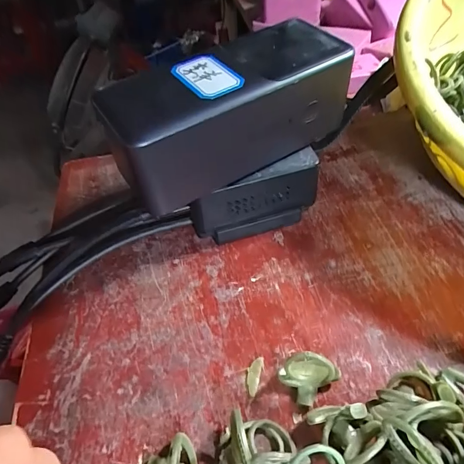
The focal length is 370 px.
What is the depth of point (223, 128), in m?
0.166
